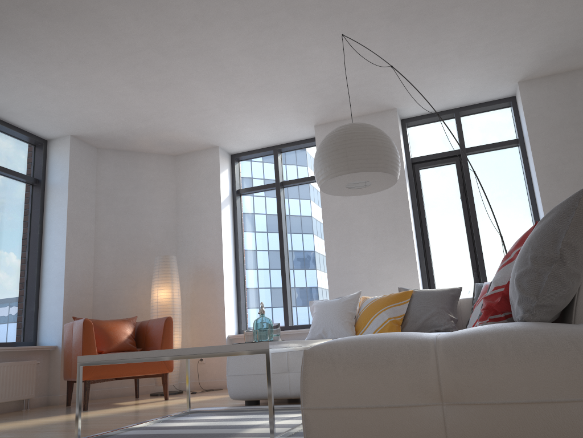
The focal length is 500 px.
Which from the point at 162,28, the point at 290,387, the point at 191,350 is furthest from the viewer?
the point at 162,28

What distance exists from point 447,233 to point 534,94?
1739mm

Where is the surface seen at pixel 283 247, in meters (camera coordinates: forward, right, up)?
(6.33, -0.10, -0.36)

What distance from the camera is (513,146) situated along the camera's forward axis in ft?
18.9

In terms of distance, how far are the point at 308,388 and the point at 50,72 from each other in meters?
4.27

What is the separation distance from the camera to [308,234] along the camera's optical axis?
6384 millimetres

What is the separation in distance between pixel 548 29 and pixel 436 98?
1.39 meters

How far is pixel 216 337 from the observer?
6010mm

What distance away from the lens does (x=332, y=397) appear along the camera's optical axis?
1478 mm

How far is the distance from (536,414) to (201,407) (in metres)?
3.18

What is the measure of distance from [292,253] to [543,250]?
15.7 feet

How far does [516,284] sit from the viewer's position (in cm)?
173

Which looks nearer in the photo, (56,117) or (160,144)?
(56,117)

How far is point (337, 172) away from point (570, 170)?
10.2 feet

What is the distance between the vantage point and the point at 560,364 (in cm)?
131

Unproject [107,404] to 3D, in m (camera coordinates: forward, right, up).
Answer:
(4.93, -1.80, -1.80)

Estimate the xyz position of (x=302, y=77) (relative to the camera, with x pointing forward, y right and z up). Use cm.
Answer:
(502, 10, 141)

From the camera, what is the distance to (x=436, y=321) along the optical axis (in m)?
4.07

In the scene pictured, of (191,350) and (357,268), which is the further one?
(357,268)

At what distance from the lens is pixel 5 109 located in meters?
5.24

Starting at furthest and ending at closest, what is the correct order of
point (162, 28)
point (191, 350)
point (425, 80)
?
point (425, 80), point (162, 28), point (191, 350)

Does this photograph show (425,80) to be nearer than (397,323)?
No

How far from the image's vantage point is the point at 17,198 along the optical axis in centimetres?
566
